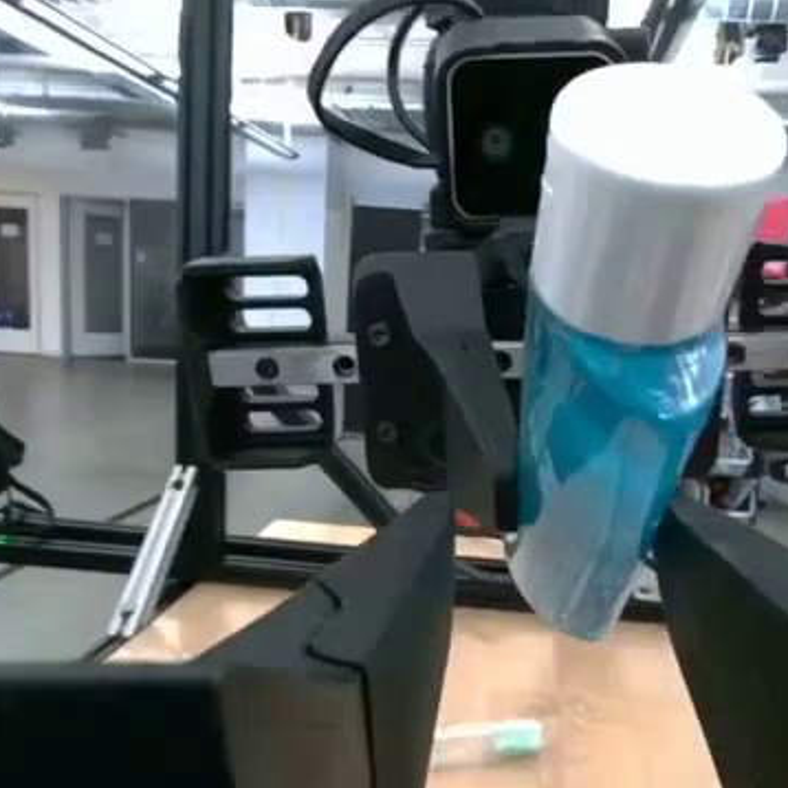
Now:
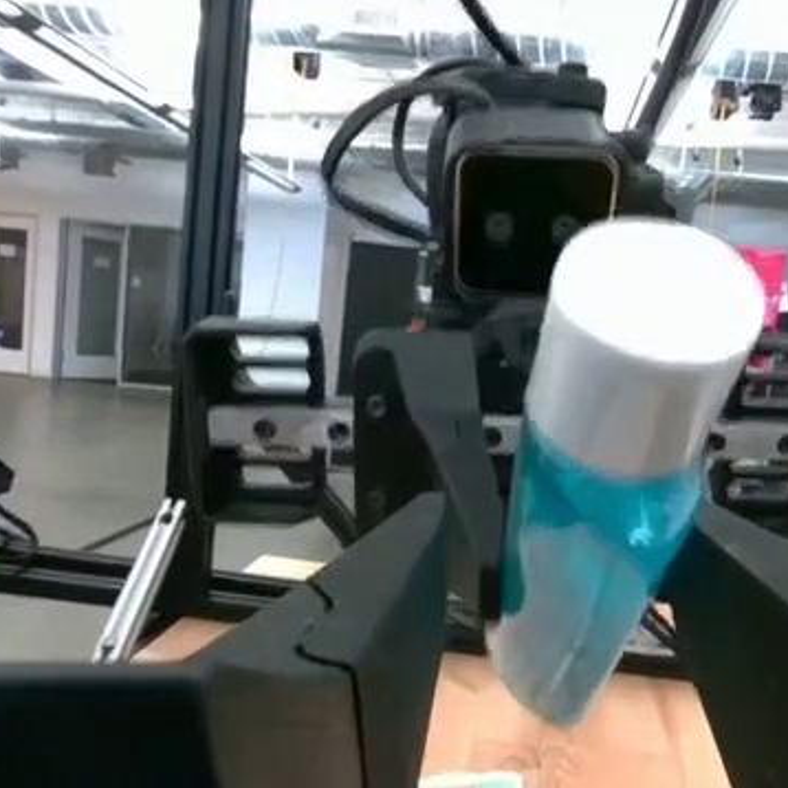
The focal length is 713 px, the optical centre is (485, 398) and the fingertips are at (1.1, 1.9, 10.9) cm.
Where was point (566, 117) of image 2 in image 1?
[561, 19]
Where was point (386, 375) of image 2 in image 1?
[387, 299]
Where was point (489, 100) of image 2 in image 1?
[478, 9]
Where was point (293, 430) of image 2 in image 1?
[297, 368]
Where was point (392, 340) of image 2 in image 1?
[391, 263]
